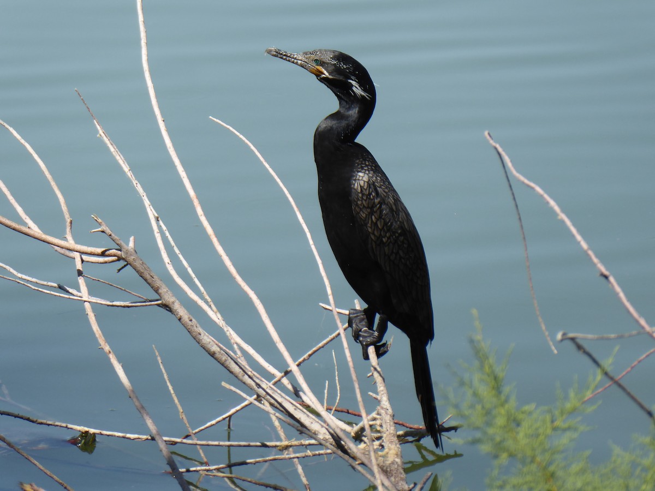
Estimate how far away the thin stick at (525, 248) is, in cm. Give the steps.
Edge pixels: (498, 150), (550, 348)
Physical span: about 21.1 cm
Apparent span = sqrt((550 - 498)^2 + (348 - 150)^2) = 205 px
Focal length: about 12170 px
Depth = focal length * physical span / apparent span = 12170 * 21.1 / 205 = 1252.6 cm
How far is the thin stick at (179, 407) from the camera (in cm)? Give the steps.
Edge pixels: (152, 346), (206, 465)
Physical span: about 14.4 cm
Apparent span = sqrt((206 - 152)^2 + (465 - 346)^2) = 131 px
Depth = focal length * physical span / apparent span = 12170 * 14.4 / 131 = 1337.8 cm
